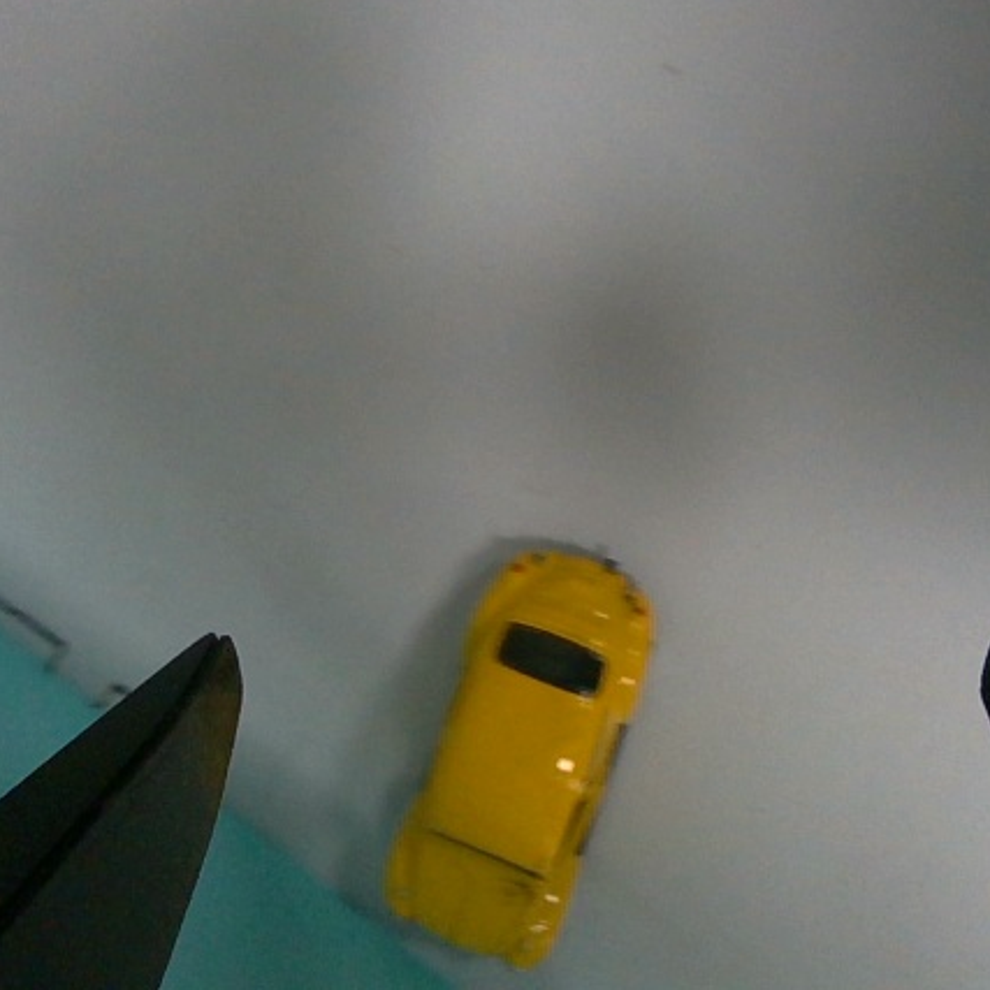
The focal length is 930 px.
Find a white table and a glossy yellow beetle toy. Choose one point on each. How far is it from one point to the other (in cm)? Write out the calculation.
White table: pixel (750, 228), depth ~ 24.1 cm
Glossy yellow beetle toy: pixel (529, 782), depth ~ 20.7 cm
Gap in the image plane ~ 14.4 cm
Depth gap = 24.1 - 20.7 = 3.4 cm
Straight-line distance = sqrt(gap in the image plane**2 + depth gap**2) = sqrt(14.4**2 + 3.4**2) = 14.8 cm
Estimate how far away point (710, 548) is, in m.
0.242
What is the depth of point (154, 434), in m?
0.281
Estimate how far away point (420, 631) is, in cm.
26.2
